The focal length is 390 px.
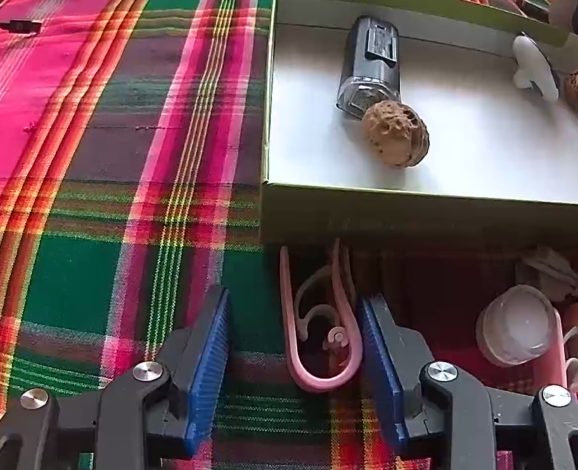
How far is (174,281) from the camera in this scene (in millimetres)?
133

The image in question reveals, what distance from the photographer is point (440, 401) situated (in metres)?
0.07

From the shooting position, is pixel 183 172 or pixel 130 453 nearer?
pixel 130 453

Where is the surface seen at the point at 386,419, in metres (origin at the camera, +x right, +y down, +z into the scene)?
(0.022, 0.042, 0.080)

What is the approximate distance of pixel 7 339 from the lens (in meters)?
0.12

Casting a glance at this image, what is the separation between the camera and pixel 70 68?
0.599ft

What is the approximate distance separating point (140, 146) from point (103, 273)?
0.196ft

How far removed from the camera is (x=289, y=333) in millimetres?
123

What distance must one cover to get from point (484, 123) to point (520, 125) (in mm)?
26

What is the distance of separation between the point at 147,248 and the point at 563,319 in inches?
6.61

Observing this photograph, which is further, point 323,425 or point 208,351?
point 323,425

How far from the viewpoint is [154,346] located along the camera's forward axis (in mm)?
122

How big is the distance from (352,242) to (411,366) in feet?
0.20

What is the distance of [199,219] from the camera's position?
14.5 centimetres

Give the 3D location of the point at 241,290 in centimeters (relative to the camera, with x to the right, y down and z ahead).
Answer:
(-1.6, 1.9, 13.4)

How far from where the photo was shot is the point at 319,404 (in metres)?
0.12

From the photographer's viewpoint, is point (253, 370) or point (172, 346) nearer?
point (172, 346)

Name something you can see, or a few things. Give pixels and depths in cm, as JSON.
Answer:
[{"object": "pink clip", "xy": [323, 338], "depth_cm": 12.8}]
